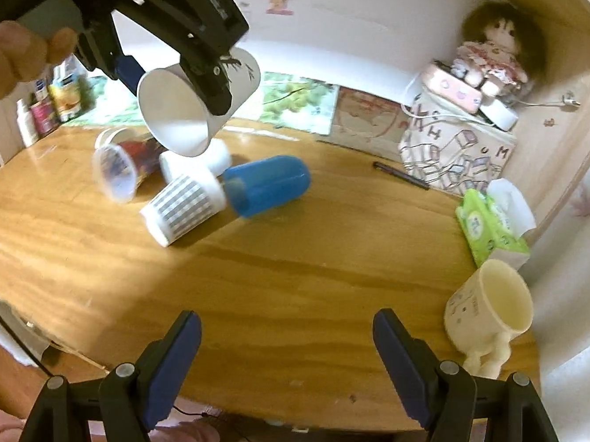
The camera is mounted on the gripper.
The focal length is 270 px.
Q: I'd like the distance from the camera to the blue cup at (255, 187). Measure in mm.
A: Around 306 millimeters.
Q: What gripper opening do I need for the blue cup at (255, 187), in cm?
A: About 6.3 centimeters across.
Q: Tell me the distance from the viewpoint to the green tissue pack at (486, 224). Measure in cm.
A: The green tissue pack at (486, 224) sits about 32.4 centimeters away.
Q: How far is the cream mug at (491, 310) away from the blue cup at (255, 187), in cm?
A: They're about 28.3 centimeters apart.
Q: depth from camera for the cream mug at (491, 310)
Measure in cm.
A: Somewhere near 19.9 centimeters.
